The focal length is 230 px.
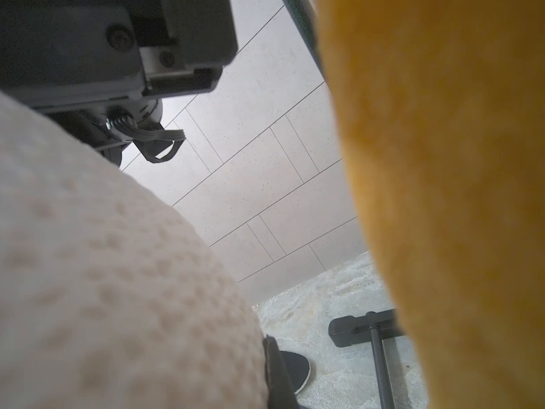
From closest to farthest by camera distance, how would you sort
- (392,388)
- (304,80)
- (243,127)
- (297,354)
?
(392,388), (297,354), (304,80), (243,127)

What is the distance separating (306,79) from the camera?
1.487 feet

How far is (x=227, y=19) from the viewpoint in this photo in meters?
0.097

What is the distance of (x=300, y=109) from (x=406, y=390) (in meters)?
0.438

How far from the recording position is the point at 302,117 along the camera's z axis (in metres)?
0.476

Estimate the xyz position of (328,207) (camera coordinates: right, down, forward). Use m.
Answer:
(0.126, 0.009, 0.534)

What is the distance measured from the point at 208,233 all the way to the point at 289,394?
0.552 metres

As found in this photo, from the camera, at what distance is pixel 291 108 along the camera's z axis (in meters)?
0.474

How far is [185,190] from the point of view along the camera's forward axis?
1.802ft

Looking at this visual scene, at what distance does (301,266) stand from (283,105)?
1.177 feet

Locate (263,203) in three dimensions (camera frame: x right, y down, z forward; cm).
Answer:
(-2.3, 0.1, 54.7)

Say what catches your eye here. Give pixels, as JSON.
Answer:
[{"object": "orange-yellow fuzzy insole", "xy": [468, 177]}, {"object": "pale insole", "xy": [78, 266]}]

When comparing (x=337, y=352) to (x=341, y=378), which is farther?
(x=337, y=352)

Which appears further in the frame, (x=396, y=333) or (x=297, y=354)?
(x=297, y=354)

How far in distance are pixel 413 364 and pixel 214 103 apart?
1.691 feet

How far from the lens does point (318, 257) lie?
22.75 inches

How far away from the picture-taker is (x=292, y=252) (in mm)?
582

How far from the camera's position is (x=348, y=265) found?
1.592 feet
